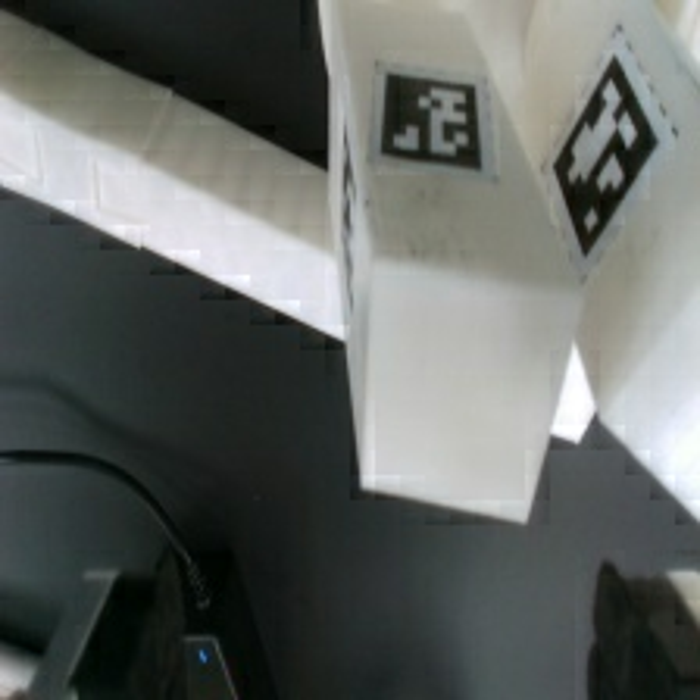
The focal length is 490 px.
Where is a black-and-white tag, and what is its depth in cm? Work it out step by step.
Pixel: (423, 117)
Opposite edges: (378, 111), (492, 129)
Apparent span = √((492 - 378)² + (129 - 111)²) = 115 px
True span ≈ 2.4 cm
Distance = focal length × true span / apparent span = 490 × 2.4 / 115 = 10.2 cm
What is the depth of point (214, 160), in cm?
17.5
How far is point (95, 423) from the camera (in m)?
0.26
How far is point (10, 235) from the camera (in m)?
0.22
